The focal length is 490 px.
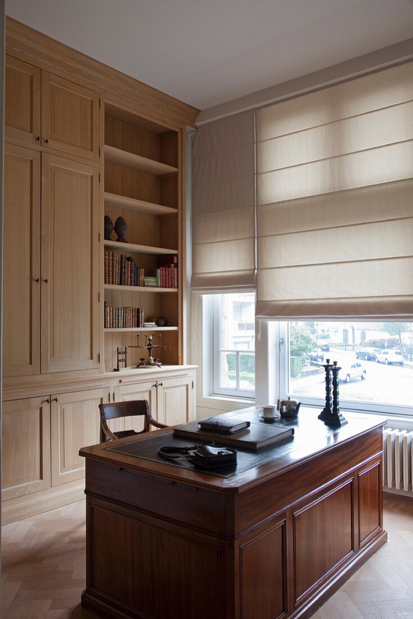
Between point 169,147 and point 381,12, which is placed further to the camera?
point 169,147

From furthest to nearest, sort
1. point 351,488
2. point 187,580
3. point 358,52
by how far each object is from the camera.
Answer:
1. point 358,52
2. point 351,488
3. point 187,580

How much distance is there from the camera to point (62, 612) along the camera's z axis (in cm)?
233

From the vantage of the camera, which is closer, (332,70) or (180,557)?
(180,557)

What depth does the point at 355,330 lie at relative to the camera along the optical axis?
163 inches

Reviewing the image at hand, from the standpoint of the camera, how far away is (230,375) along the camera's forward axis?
197 inches

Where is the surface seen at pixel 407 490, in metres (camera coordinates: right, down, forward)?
(1.53, 1.38, 3.71)

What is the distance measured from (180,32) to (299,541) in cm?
338

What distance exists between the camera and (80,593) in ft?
8.22

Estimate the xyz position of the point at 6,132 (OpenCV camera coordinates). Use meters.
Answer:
(-1.38, -1.22, 3.37)

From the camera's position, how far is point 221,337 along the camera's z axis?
199 inches

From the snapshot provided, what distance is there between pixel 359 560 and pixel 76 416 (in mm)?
2181

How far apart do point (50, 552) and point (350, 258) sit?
297cm

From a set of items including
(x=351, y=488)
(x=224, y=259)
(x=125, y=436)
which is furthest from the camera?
(x=224, y=259)

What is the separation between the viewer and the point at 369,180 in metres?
3.82

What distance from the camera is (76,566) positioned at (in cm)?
278

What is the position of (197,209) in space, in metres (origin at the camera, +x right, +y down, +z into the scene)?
(-0.10, -1.03, 5.03)

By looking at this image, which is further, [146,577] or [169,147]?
[169,147]

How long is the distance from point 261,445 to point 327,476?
417mm

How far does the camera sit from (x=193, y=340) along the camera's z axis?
16.7 feet

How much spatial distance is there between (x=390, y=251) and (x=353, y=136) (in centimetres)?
99

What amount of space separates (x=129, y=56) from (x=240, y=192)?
1.51 metres

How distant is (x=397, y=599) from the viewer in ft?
8.02
